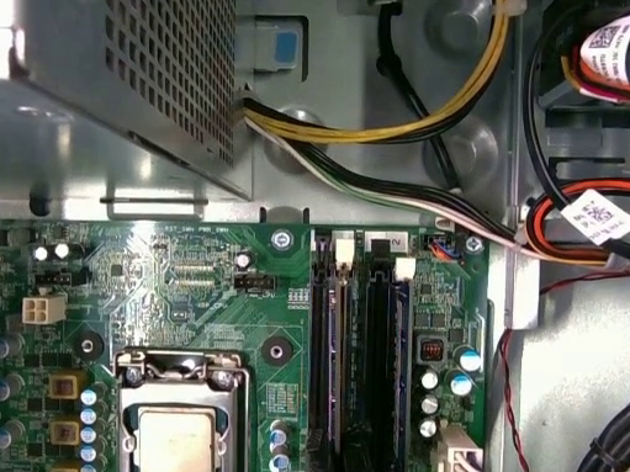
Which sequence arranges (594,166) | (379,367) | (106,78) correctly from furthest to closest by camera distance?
(594,166) → (379,367) → (106,78)

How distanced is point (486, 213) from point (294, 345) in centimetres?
8.7

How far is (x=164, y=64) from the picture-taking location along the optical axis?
93mm

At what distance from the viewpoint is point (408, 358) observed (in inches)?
6.06

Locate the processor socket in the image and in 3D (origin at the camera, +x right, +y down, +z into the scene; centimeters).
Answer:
[173,445], at (-5.4, 8.1, 18.2)

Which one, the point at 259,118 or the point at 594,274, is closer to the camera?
the point at 259,118

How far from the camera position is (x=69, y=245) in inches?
7.37

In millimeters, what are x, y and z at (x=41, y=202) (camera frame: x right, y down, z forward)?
(-111, -13, 195)

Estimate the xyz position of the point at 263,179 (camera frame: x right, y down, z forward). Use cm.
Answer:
(-2.1, -2.3, 19.9)

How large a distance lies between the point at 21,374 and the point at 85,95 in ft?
0.566

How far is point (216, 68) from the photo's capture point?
0.136 meters

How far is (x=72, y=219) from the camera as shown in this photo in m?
0.191

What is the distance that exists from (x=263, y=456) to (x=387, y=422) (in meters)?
0.053

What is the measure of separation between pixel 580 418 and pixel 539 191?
0.318ft

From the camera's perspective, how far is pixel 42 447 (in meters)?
0.189

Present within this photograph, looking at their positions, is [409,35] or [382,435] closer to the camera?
[382,435]

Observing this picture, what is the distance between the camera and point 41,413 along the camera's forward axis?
190 millimetres

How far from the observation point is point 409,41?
20.0 centimetres
